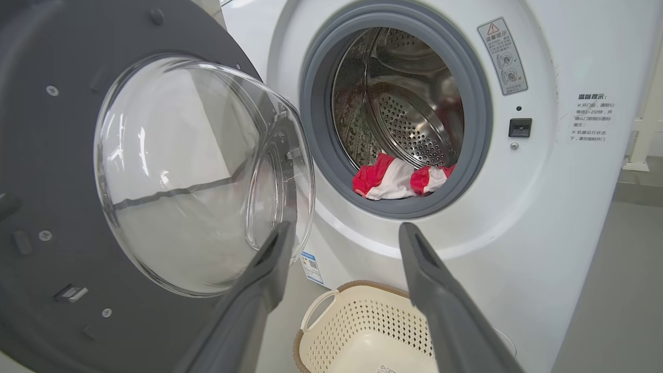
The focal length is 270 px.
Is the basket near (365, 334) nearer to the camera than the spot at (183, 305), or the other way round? The spot at (183, 305)
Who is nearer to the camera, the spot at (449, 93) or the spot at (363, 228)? The spot at (363, 228)
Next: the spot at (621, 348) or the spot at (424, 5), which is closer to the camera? The spot at (424, 5)
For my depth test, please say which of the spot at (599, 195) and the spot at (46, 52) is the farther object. The spot at (599, 195)
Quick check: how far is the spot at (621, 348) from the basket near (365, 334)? 518mm
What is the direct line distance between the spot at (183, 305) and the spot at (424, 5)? 431mm
